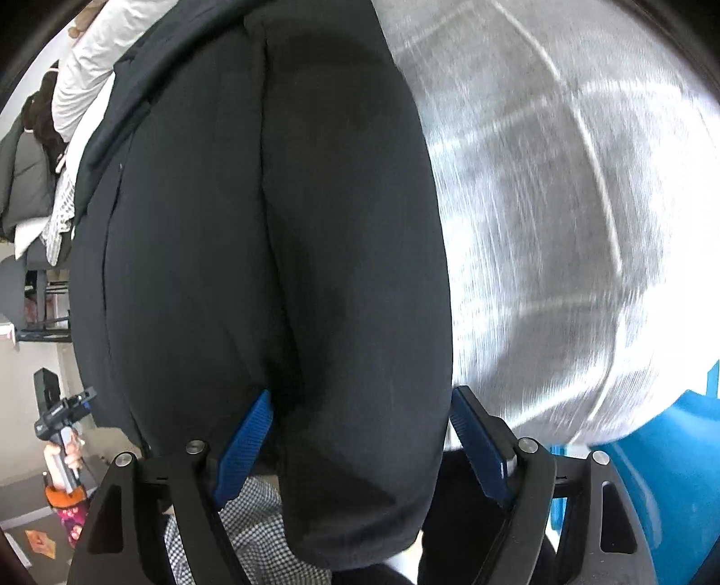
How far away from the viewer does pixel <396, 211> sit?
0.08 metres.

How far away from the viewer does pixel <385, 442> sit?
0.09 metres.

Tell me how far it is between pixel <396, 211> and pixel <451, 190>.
0.02 metres.

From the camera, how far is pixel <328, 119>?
0.08 metres.

